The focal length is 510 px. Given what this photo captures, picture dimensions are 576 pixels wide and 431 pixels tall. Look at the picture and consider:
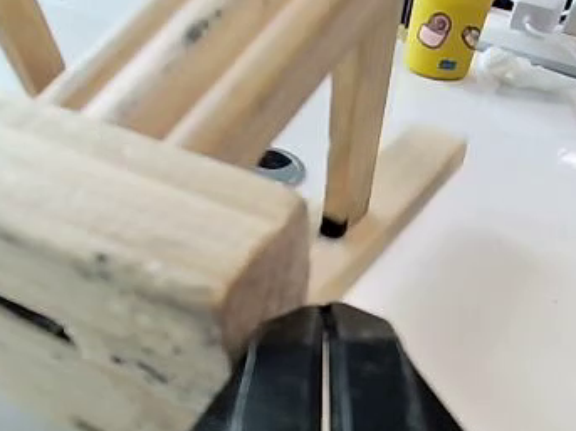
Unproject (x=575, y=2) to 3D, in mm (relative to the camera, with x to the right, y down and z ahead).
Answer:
(311, -227, 585)

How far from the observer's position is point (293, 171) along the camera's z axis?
0.346 m

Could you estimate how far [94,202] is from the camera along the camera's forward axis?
0.080 meters

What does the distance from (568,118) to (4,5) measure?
44.1 cm

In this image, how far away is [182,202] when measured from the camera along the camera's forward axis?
0.264ft

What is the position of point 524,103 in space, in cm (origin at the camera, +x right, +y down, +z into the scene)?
(22.4, -10.4, 49.7)

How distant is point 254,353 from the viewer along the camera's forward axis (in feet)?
0.230

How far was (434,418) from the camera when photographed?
0.061 metres

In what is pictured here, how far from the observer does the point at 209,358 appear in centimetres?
7.7

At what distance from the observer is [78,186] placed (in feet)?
0.271

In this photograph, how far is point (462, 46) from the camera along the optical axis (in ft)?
1.670

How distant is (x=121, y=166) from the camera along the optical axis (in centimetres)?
8.5

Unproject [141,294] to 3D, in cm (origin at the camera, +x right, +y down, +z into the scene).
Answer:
(-2.1, 1.1, 7.2)
